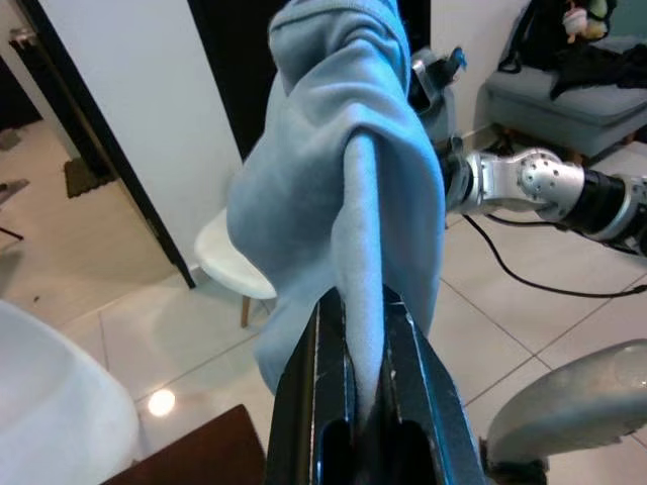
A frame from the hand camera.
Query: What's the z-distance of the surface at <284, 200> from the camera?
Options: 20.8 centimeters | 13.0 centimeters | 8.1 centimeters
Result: 13.0 centimeters
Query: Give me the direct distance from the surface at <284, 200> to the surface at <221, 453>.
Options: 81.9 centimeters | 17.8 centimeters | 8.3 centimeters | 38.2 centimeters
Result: 38.2 centimeters
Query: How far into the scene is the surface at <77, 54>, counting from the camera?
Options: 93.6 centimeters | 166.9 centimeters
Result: 93.6 centimeters
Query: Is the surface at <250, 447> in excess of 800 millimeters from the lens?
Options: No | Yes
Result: No
